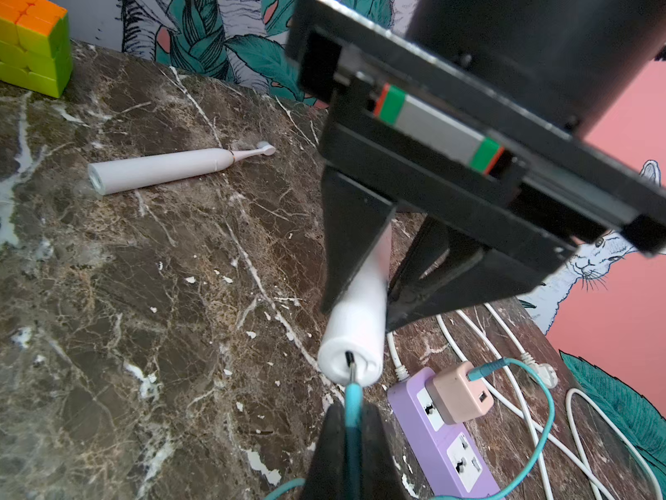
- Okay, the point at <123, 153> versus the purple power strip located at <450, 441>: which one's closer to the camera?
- the purple power strip located at <450, 441>
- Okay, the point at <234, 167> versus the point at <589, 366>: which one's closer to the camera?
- the point at <234, 167>
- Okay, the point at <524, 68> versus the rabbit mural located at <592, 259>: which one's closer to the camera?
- the point at <524, 68>
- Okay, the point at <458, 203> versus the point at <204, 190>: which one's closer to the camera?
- the point at <458, 203>
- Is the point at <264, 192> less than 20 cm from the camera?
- no
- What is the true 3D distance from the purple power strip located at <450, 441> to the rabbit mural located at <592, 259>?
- 47.6 cm
